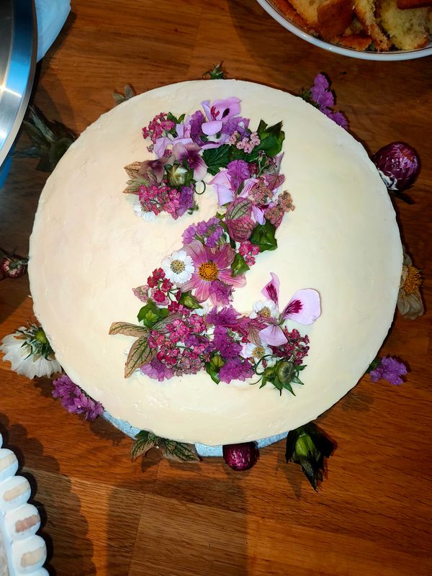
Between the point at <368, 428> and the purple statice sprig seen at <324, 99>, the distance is 11.7 inches.
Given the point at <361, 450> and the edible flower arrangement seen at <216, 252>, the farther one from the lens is the point at <361, 450>.
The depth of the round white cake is 23.3 inches.
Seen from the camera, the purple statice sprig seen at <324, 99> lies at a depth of 28.2 inches.
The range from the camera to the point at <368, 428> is 30.3 inches.
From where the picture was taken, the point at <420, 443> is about 30.2 inches away.
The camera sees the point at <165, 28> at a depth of 32.7 inches.
